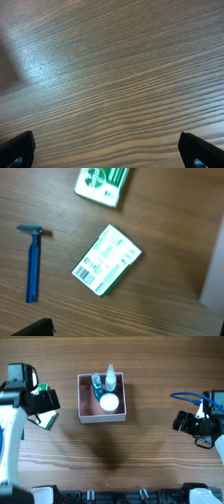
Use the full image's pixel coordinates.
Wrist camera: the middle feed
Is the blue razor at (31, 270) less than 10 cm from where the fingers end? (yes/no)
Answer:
No.
